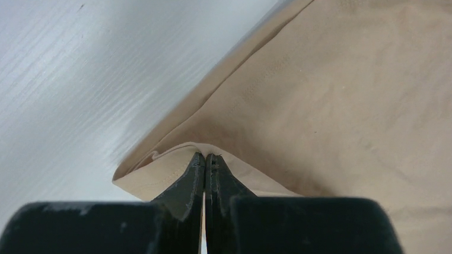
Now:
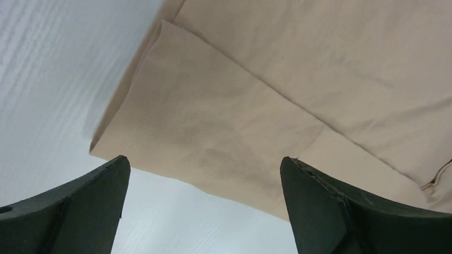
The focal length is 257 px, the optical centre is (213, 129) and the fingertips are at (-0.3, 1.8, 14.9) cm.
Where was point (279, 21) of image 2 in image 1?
[320, 99]
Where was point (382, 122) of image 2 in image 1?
[397, 213]
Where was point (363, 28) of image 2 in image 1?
[394, 122]
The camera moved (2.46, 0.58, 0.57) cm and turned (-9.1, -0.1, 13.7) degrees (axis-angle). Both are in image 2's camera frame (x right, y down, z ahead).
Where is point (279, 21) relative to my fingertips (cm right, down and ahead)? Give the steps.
In image 1: (320, 99)
Lens distortion: small
Without the rotation = (320, 99) rotated by (9.1, 0.1, -13.7) degrees = (309, 31)
Shift in x = 309 - 279 = 30 px
Pixels from centre = 309 - 213 = 96 px
Depth = (focal length · move right - pixels from centre · move ahead) / shift = (257 · 2.46 - 96 · 0.57) / 30 = (632.22 - 54.72) / 30 = 577.5 / 30 = 19.2 cm
Right of the camera = (x - centre x) · depth / focal length = (279 - 213) · 19.2 / 257 = 4.9 cm
Down from the camera = (y - centre y) · depth / focal length = (21 - 129) · 19.2 / 257 = -8.1 cm
From the fingertips = (right, down, depth) - fingertips = (4.9, -8.1, 19.2) - (-0.3, 1.8, 14.9) = (5.2, -9.9, 4.3) cm
Between the fingers? no
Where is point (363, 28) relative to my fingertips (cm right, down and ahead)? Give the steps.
In image 1: (394, 122)
Lens distortion: small
Without the rotation = (394, 122) rotated by (9.1, 0.1, -13.7) degrees = (388, 36)
Shift in x = 388 - 363 = 25 px
Pixels from centre = 388 - 213 = 175 px
Depth = (focal length · move right - pixels from centre · move ahead) / shift = (257 · 2.46 - 175 · 0.57) / 25 = (632.22 - 99.75) / 25 = 532.47 / 25 = 21.3 cm
Right of the camera ≈ 12.6 cm
Down from the camera ≈ -8.5 cm
From the fingertips = (right, down, depth) - fingertips = (12.6, -8.5, 21.3) - (-0.3, 1.8, 14.9) = (12.9, -10.3, 6.4) cm
Between the fingers? no
